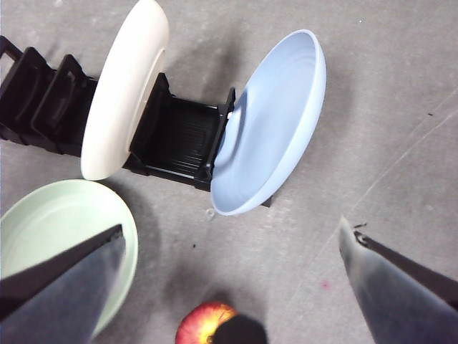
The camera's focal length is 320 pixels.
Q: in the gripper frame, how should the end effector translate to align with the cream-white plate at 126,85? Measure in millimeters.
left: 89, up: 41
How far is the apple at 205,323 from where the fingertips are? Measure in millimeters. Just the number.
213
How far in front of the tool tip does the cream-white plate at 126,85 sit along the approach axis, ignoring sideways offset? Measure in millimeters. Just the number.
161
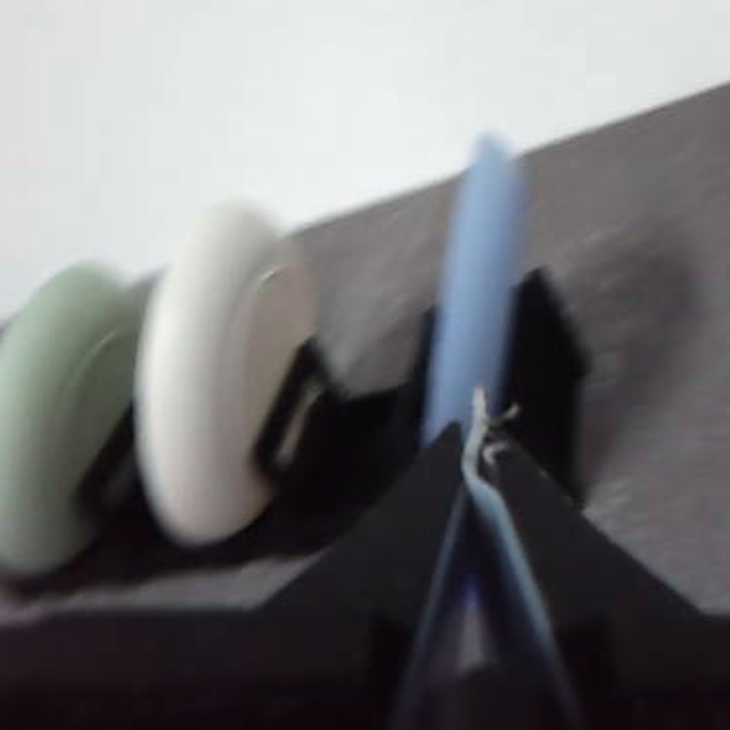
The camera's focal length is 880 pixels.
How far is the green plate at 41,416 from where the fingertips are? Measure in millimeters. Just the number.
432
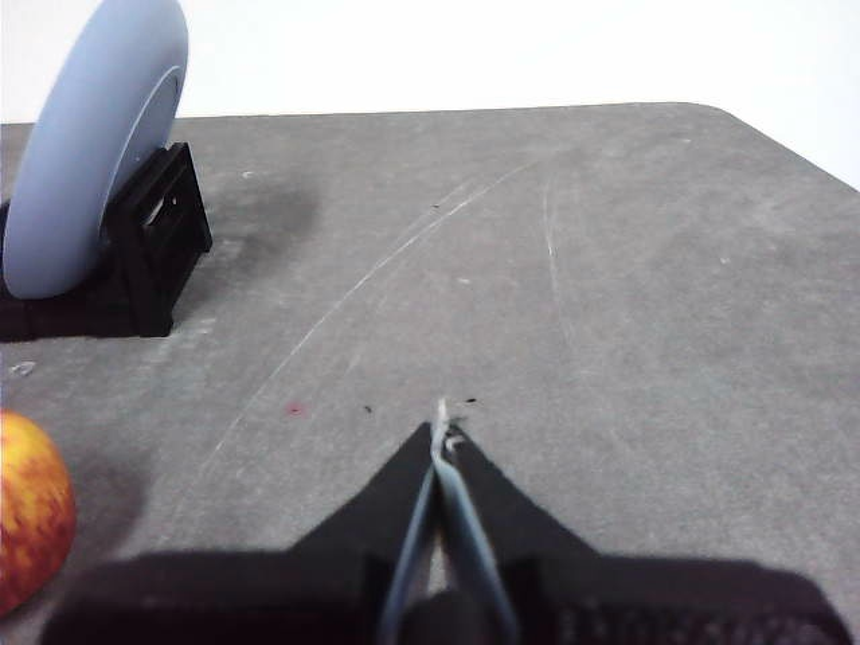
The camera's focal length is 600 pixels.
How far is the apple at 27,504 from where the fingertips are? Measure in millimeters. Just the number.
159
